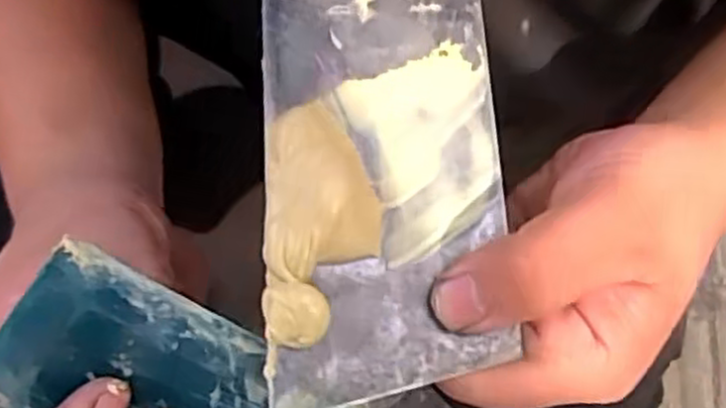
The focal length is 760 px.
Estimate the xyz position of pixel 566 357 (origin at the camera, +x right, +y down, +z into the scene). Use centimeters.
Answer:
(5.9, 4.4, 21.9)

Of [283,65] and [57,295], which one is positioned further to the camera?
[283,65]

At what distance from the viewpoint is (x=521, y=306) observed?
21.1cm

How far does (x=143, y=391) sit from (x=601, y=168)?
144 mm

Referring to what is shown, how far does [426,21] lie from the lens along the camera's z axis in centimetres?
24.8

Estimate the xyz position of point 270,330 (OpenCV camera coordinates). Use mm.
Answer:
(-23, 32, 202)

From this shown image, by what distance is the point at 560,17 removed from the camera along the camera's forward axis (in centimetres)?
34.5

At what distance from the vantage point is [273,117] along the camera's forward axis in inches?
8.79

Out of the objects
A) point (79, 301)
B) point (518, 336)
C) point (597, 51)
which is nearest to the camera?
point (79, 301)

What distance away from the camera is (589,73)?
15.70 inches

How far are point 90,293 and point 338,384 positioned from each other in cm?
6.8

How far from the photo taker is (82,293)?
0.675 feet

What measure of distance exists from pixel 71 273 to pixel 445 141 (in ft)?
0.367

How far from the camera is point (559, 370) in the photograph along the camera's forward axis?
219mm

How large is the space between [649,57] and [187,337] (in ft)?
0.913

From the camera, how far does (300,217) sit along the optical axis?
0.211 m

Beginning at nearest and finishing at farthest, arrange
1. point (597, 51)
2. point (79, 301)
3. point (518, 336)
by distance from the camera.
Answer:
point (79, 301), point (518, 336), point (597, 51)

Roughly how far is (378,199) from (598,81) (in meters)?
0.229

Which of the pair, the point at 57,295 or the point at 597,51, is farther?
the point at 597,51

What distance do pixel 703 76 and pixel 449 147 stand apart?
13.8 cm

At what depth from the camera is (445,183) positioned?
23.4cm

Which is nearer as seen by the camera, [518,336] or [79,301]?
[79,301]

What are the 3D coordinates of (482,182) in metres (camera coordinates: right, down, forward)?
(0.039, -0.007, 0.239)
